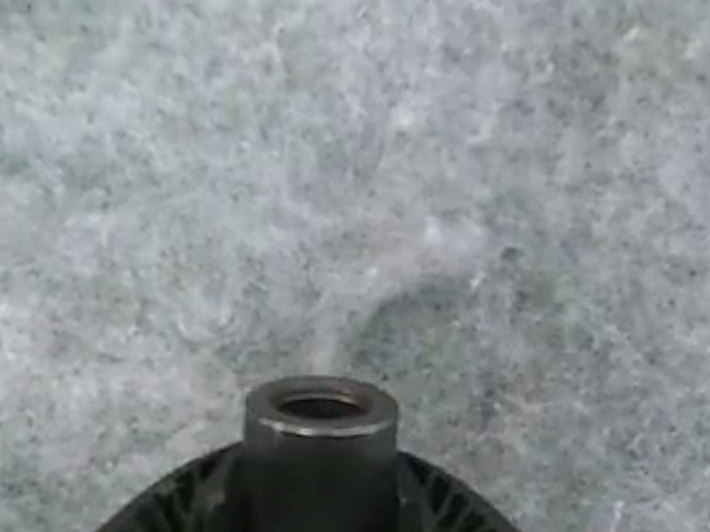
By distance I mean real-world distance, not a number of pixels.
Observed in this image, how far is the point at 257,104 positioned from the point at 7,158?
3.6 cm

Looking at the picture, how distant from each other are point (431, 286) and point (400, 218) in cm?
1.1

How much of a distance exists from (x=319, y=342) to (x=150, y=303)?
2.5 cm

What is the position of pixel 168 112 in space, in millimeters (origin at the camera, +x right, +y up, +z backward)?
(-27, 22, -137)

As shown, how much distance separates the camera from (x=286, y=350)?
0.445 ft

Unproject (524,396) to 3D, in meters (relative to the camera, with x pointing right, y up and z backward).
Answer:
(0.025, -0.019, -0.137)

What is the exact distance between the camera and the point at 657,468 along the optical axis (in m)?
0.14

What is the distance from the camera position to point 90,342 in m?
0.13

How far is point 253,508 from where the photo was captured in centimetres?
11.2

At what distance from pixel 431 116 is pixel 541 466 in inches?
2.15

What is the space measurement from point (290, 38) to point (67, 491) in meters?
0.07

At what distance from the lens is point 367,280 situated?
0.14 meters

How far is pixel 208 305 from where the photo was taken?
13.5cm

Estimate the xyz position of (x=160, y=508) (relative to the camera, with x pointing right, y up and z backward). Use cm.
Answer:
(-2.3, -2.9, -11.0)

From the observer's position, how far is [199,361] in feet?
0.44

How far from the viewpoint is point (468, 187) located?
139mm

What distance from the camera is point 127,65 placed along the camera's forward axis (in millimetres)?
137

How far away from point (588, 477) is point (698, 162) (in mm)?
51
